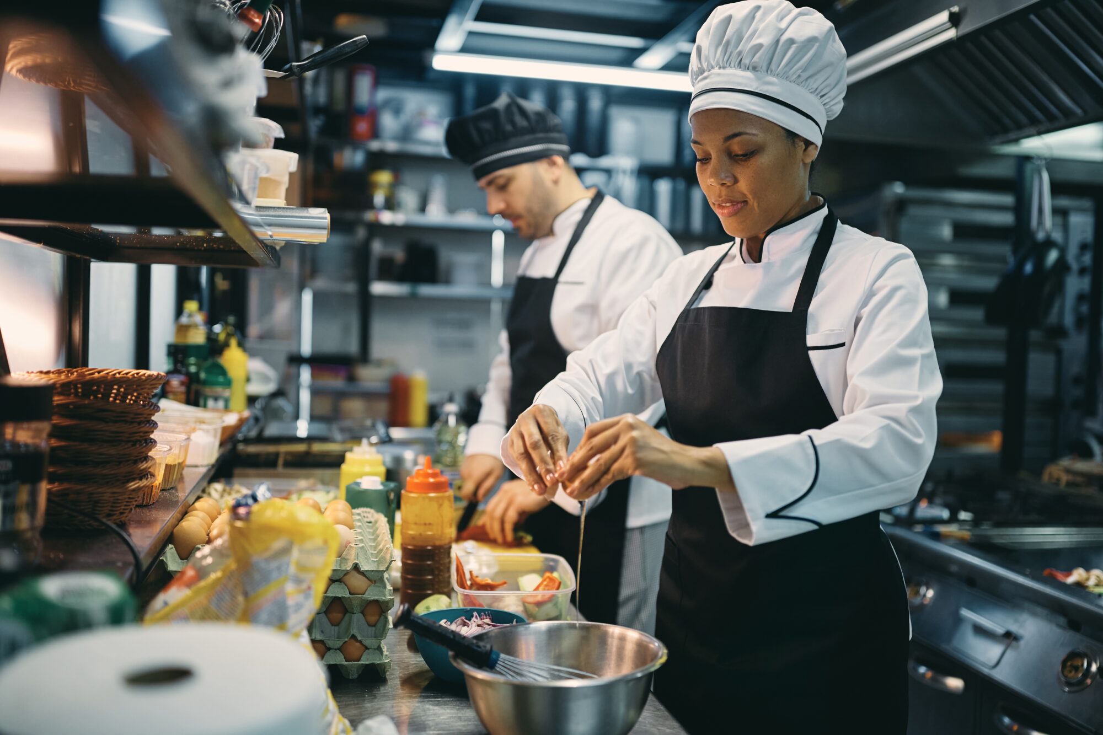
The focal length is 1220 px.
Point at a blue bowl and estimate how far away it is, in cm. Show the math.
Position in the image: (441, 652)
Edges: (424, 661), (493, 608)
Span in the image = √((493 - 424)² + (661 - 608)²) = 87 px
Physical span ≈ 11.1 cm
Depth = focal length · physical span / span in the image = 1220 · 11.1 / 87 = 155.7 cm
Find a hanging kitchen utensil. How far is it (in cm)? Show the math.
Position in the image: (1032, 265)
Edges: (1019, 318), (1043, 161)
Span in the image = √((1043 - 1019)² + (318 - 161)²) = 159 px
Physical span ≈ 36.8 cm
Depth = focal length · physical span / span in the image = 1220 · 36.8 / 159 = 282.4 cm
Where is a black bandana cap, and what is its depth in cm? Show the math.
Position in the image: (505, 135)
Edges: (444, 143), (561, 129)
Span in the image = √((561 - 444)² + (143 - 129)²) = 118 px
Physical span ≈ 24.6 cm
Depth = focal length · physical span / span in the image = 1220 · 24.6 / 118 = 254.3 cm
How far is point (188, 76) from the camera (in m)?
1.076
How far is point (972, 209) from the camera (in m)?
3.382
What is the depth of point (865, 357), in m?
1.620
